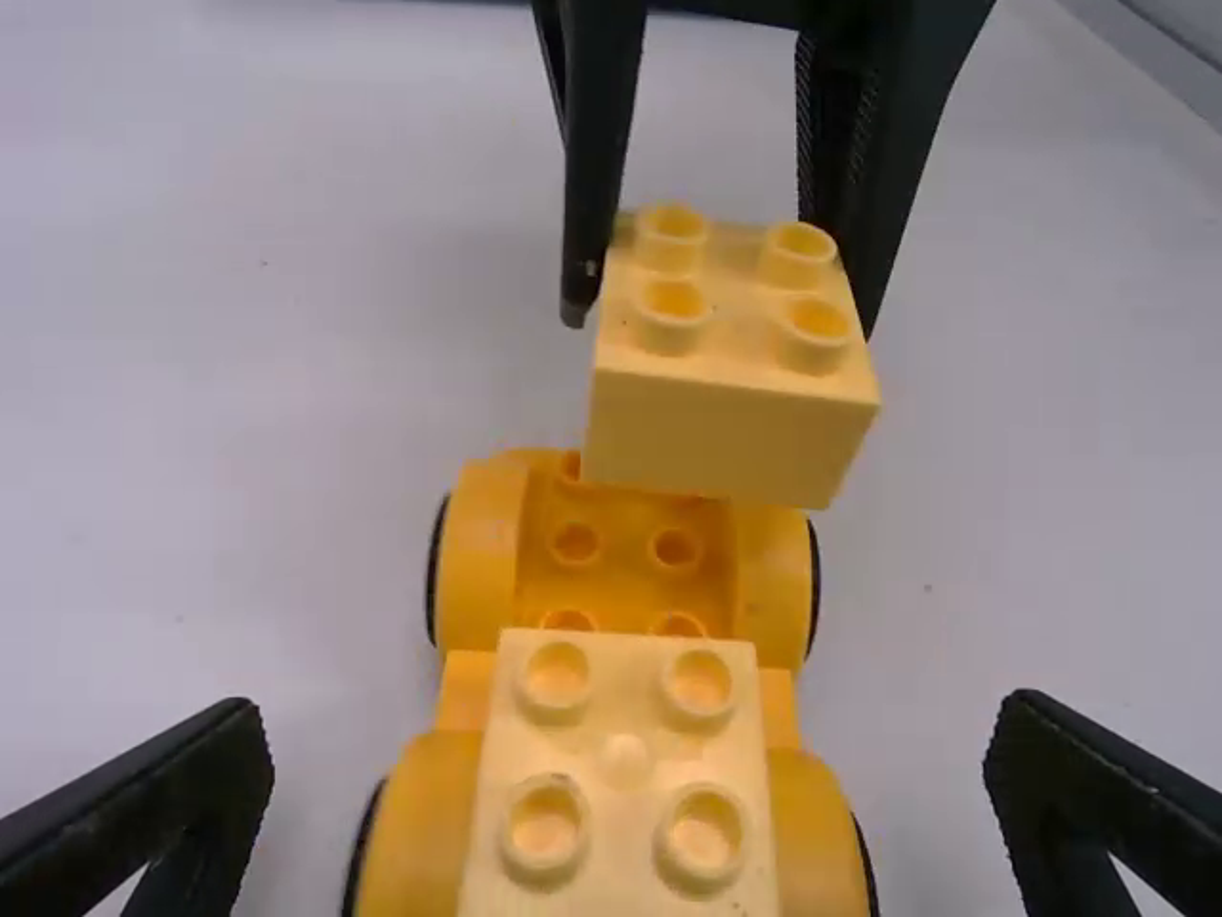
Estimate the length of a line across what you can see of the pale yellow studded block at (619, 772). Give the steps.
True size ≈ 3.1 cm
Edges: (480, 772), (766, 772)
Size in the image = 766 - 480 = 286 px
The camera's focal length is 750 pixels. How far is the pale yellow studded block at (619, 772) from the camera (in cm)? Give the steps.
Depth = focal length × true size / size in the image = 750 × 3.1 / 286 = 8.1 cm
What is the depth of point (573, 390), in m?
0.18
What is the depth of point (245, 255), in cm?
20.7
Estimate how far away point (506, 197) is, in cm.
23.8
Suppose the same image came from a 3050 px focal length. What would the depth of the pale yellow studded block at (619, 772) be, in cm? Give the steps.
Depth = focal length × true size / size in the image = 3050 × 3.1 / 286 = 33.1 cm
